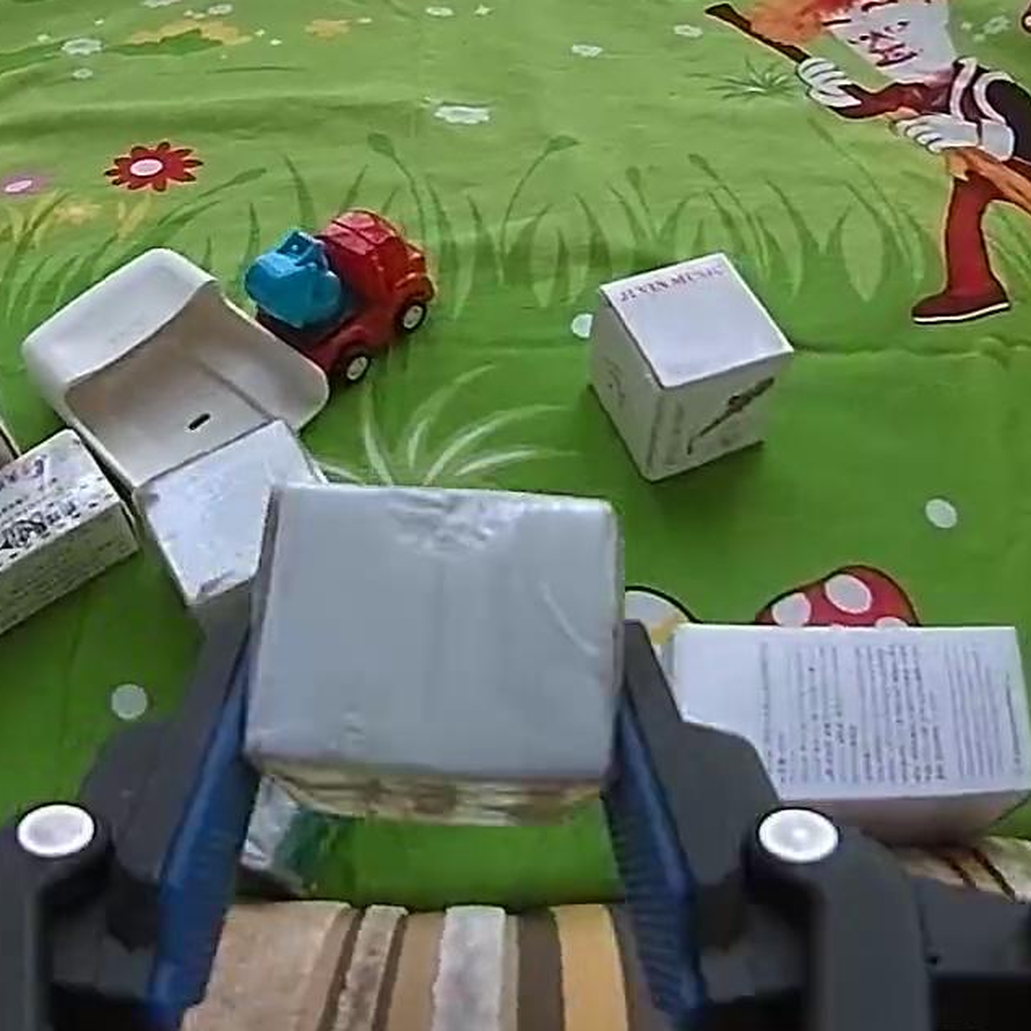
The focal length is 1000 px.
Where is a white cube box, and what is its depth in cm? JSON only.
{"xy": [687, 364], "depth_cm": 25.0}
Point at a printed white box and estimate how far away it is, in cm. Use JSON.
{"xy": [858, 713], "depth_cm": 19.0}
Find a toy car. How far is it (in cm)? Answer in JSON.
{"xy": [346, 291], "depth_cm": 30.1}
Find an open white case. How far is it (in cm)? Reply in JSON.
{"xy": [176, 372], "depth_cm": 30.6}
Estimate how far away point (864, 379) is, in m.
0.293
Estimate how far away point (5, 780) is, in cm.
22.6
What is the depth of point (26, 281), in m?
0.347
